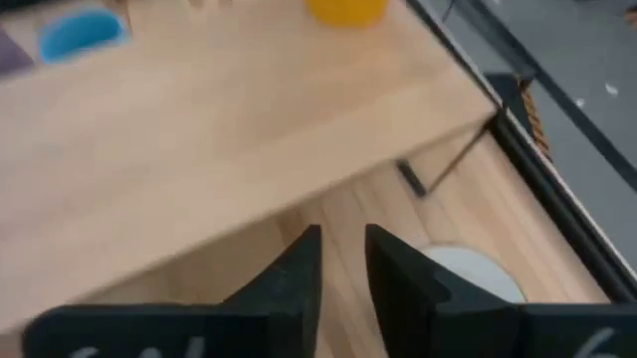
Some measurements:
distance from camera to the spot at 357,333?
0.303 metres
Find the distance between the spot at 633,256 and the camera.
1.139 metres
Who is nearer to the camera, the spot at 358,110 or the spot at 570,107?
the spot at 358,110
